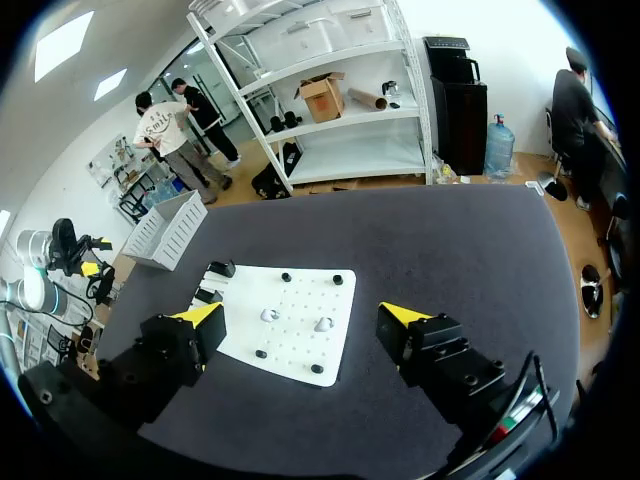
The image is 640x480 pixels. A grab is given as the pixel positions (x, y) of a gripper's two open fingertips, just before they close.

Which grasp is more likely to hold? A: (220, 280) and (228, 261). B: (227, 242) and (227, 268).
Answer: A

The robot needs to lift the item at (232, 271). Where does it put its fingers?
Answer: [[222, 287], [232, 256]]

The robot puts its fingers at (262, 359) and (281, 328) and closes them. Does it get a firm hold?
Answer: No

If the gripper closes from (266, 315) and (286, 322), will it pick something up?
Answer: Yes

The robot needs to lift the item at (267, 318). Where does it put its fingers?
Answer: [[256, 332], [292, 306]]

